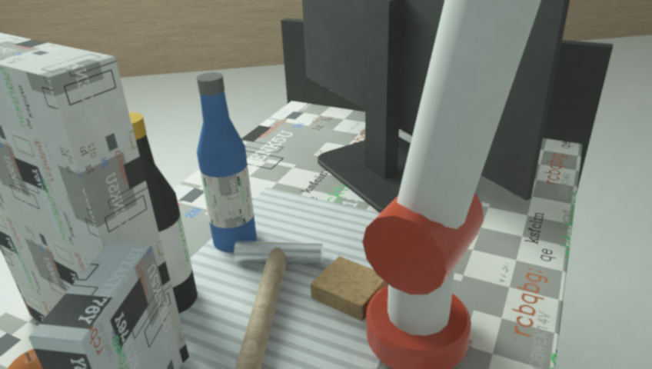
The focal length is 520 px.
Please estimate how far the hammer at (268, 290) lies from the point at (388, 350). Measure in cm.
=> 15.5 cm
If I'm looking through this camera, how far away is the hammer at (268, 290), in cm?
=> 58.7 cm
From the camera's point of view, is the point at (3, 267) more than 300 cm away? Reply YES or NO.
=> NO
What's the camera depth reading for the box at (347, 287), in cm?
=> 58.9 cm
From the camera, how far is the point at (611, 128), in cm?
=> 244.0 cm
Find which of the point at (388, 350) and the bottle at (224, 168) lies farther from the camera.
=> The bottle at (224, 168)
